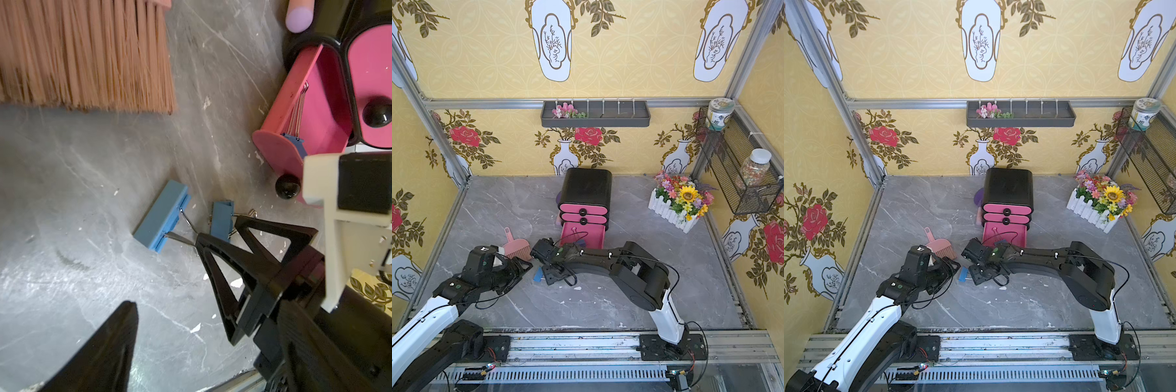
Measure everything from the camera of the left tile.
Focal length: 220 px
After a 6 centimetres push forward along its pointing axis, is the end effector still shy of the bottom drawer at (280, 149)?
Yes

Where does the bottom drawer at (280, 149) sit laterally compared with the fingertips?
My estimate is 79 millimetres right.

